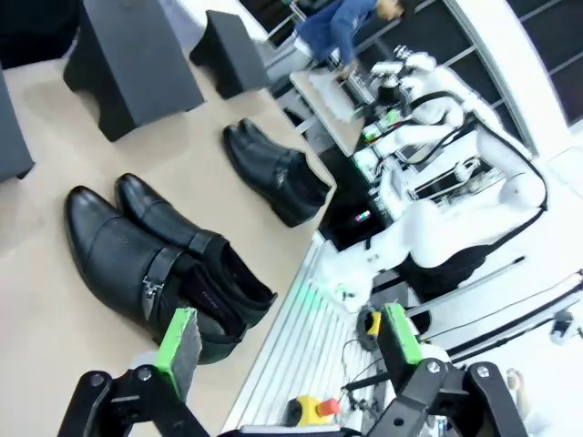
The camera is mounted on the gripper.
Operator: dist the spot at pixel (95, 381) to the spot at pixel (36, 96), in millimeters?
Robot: I'd say 483 millimeters.
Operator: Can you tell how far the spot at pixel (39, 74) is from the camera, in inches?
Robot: 14.9 inches.
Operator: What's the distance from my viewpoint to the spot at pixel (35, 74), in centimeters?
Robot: The camera is 37.4 centimeters from the spot at pixel (35, 74).
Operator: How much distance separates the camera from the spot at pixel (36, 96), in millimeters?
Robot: It's 368 millimeters away.
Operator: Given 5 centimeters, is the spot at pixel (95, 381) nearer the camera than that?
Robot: No.
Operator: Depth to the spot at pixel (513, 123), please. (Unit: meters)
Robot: Maybe 3.566 meters.
